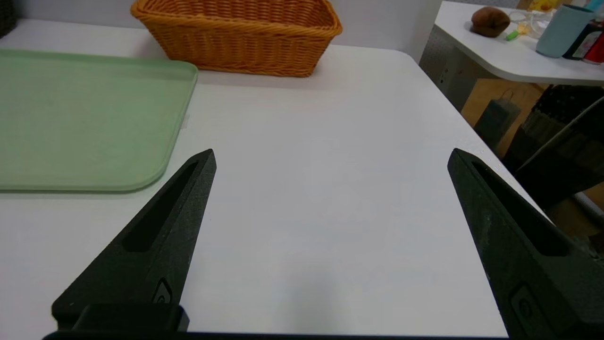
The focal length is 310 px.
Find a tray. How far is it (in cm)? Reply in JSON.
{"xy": [80, 123], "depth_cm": 34.4}
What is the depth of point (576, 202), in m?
1.459
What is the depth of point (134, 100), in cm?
38.9
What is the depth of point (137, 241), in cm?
7.8
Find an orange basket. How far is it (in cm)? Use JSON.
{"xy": [240, 42], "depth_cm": 43.5}
